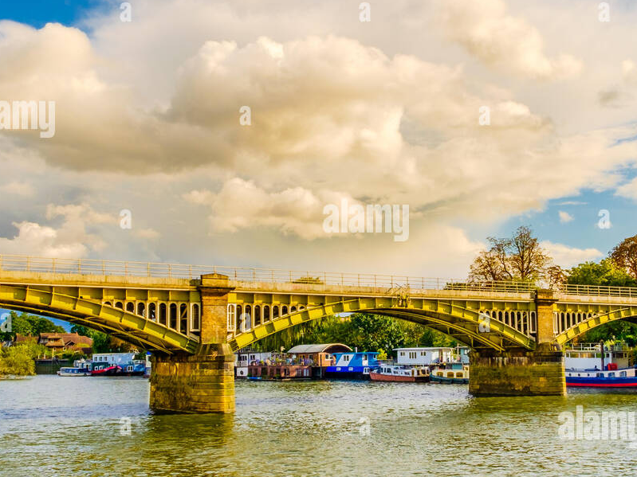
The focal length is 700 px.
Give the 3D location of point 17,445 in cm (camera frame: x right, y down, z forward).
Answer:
(-1582, 1093, 3791)

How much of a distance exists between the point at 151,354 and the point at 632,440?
34910 mm

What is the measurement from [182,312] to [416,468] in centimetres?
2514

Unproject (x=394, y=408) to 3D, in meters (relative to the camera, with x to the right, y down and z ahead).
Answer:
(6.50, 14.58, 59.70)

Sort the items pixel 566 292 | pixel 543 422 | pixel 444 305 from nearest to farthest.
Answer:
pixel 543 422 → pixel 444 305 → pixel 566 292

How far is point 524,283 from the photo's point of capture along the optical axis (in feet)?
233

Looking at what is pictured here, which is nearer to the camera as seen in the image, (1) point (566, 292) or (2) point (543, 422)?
(2) point (543, 422)

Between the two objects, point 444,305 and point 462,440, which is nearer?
point 462,440

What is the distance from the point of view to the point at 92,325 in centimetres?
4907

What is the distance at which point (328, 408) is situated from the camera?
60.3 metres

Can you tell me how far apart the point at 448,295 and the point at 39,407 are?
129 ft

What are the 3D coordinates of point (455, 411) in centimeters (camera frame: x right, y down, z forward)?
(1074, 1356, 5421)

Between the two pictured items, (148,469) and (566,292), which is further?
(566,292)

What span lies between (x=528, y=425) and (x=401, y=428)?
788cm

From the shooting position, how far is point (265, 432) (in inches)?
1660

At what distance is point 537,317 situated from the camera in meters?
65.9

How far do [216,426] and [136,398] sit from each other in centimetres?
3829

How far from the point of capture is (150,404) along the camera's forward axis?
54992 mm

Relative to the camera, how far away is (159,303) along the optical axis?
48.1m

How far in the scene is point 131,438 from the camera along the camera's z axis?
39129 millimetres

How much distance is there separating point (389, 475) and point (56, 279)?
26.2 meters

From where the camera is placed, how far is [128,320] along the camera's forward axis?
153 feet

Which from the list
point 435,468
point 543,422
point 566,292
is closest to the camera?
point 435,468
